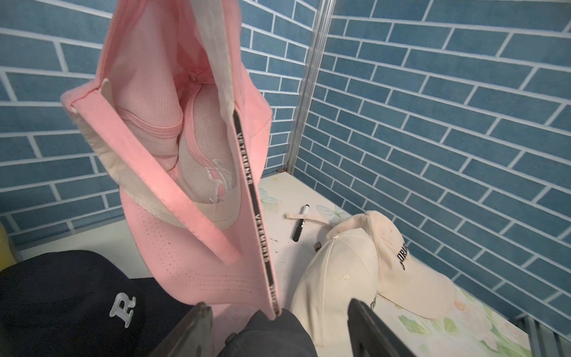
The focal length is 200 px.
**Question:** How far from the camera would you say the spot at (x=510, y=204) is? Give it in inches. Digits only.
**Answer:** 16.8

**Question:** When you look at this photo, can you tell me which of the two, the spot at (x=293, y=184) or the spot at (x=53, y=165), is positioned farther away from the camera that took it?
**Answer:** spot at (x=293, y=184)

**Question:** How far away does the spot at (x=500, y=219) sit from the point where this was shot? Give it in inches. Digits only.
**Answer:** 17.5

**Question:** Depth comparison between the spot at (x=355, y=236) and the spot at (x=277, y=124): which is farther?
**Answer:** spot at (x=277, y=124)

**Question:** Camera-to-spot at (x=500, y=53) range? Give it in inches. Digits only.
**Answer:** 15.2

